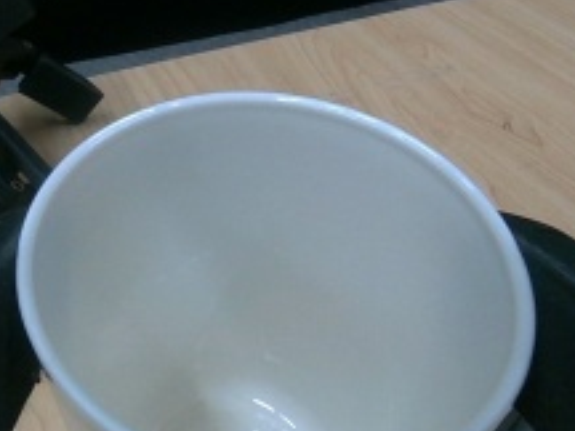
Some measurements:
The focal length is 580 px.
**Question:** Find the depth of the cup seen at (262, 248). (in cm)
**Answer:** The distance between the lens and the cup seen at (262, 248) is 12.0 cm.

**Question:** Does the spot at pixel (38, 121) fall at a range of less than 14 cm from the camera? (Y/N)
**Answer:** N

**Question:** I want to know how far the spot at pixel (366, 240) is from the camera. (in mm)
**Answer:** Looking through the camera, the spot at pixel (366, 240) is about 107 mm away.

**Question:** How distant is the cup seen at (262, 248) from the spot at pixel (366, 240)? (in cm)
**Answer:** The cup seen at (262, 248) lies at a distance from the spot at pixel (366, 240) of about 2.3 cm.

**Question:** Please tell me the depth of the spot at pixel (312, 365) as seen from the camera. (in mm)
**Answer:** In camera coordinates, the spot at pixel (312, 365) has a depth of 135 mm.

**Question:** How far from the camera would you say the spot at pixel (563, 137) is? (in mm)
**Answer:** The depth of the spot at pixel (563, 137) is 347 mm.

